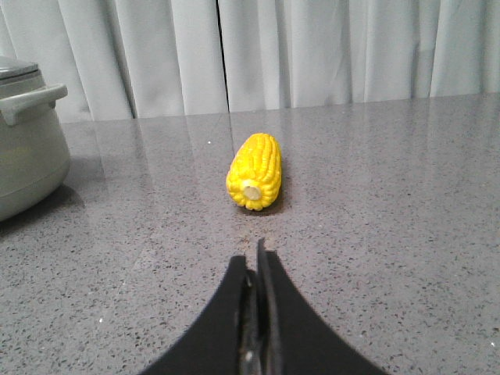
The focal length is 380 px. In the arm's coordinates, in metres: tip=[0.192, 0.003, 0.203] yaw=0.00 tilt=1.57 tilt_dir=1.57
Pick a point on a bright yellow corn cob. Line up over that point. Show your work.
Bright yellow corn cob: pixel (254, 175)
Where the gripper would land: below the image
Gap right in the image ≈ -0.004 m
Gap up in the image ≈ 0.226 m
Image right, in the arm's axes = (cos(yaw), sin(yaw)) = (cos(0.00), sin(0.00)) = (1.000, 0.000)
Image up, in the arm's axes = (-sin(yaw), cos(yaw)) = (0.000, 1.000)
Move = gap right * image right + gap up * image up = -0.004 * (1.000, 0.000) + 0.226 * (0.000, 1.000) = (-0.004, 0.226) m
New position = tip + move = (0.192, 0.003) + (-0.004, 0.226) = (0.188, 0.229) m
Length of the move = sqrt((-0.004)^2 + 0.226^2) = 0.226 m
Lined up before moving (within 0.02 m)? 0.226 >= 0.02, so no
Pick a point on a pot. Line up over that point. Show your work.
Pot: pixel (33, 148)
Where the gripper would land: below the image
Gap right in the image ≈ -0.216 m
Gap up in the image ≈ 0.268 m
Image right, in the arm's axes = (cos(yaw), sin(yaw)) = (cos(0.00), sin(0.00)) = (1.000, 0.000)
Image up, in the arm's axes = (-sin(yaw), cos(yaw)) = (0.000, 1.000)
Move = gap right * image right + gap up * image up = -0.216 * (1.000, 0.000) + 0.268 * (0.000, 1.000) = (-0.216, 0.268) m
New position = tip + move = (0.192, 0.003) + (-0.216, 0.268) = (-0.024, 0.271) m
Length of the move = sqrt((-0.216)^2 + 0.268^2) = 0.344 m
Lined up before moving (within 0.02 m)? 0.344 >= 0.02, so no
